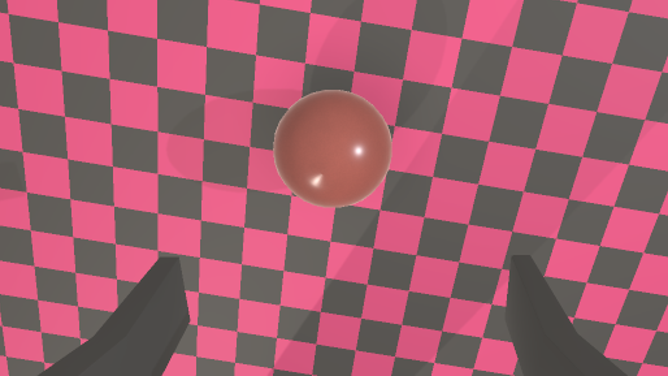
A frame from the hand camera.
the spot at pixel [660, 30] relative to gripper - right by 17cm, up by 4cm, forward by 17cm
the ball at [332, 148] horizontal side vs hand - left
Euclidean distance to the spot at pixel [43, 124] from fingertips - 28cm
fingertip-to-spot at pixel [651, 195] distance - 26cm
